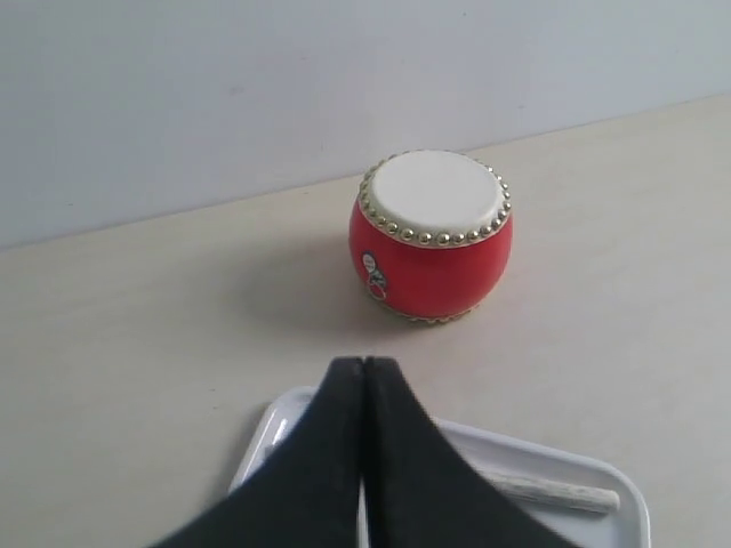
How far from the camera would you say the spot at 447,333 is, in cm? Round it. Roughly 48 centimetres
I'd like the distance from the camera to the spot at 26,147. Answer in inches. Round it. Roughly 20 inches
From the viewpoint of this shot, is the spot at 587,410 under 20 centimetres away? Nope
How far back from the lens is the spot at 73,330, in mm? Roughly 479 millimetres
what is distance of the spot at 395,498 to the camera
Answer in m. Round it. Roughly 0.07 metres
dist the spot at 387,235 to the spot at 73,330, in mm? Roughly 280 millimetres
